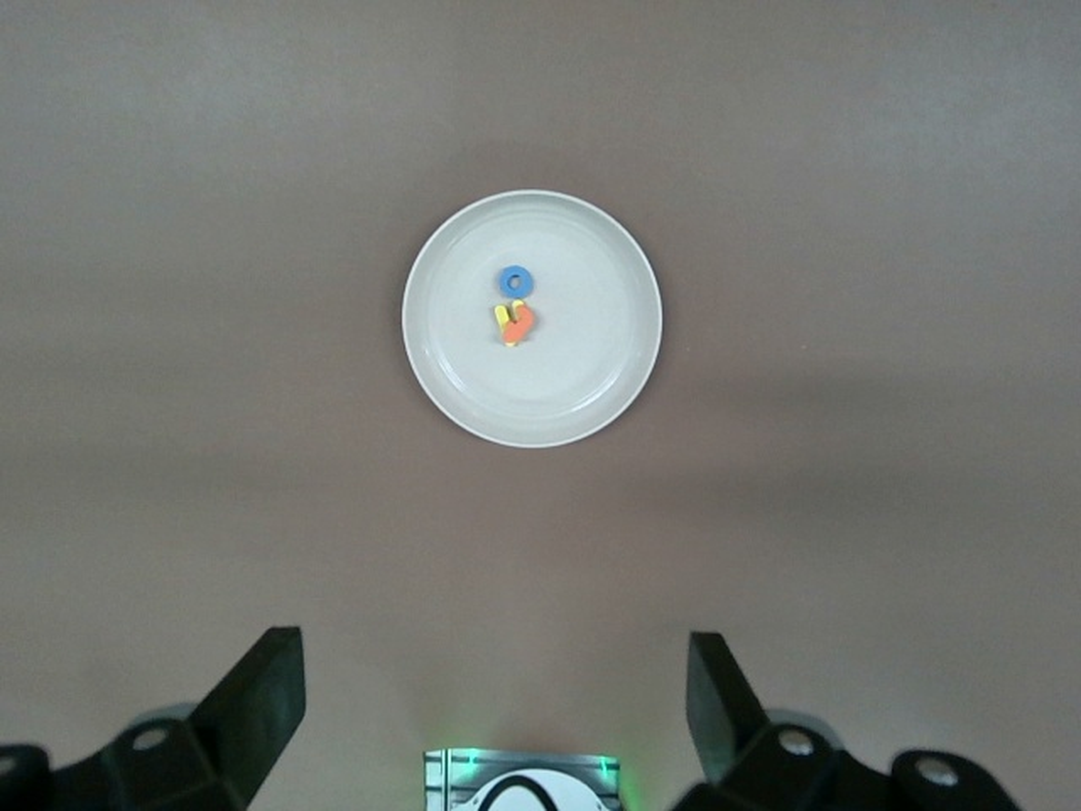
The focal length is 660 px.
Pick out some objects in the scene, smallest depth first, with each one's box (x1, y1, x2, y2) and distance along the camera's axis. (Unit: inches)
blue ring: [498, 265, 534, 299], 19.8 in
orange plastic piece: [495, 299, 535, 346], 20.0 in
white plate: [402, 191, 662, 448], 20.5 in

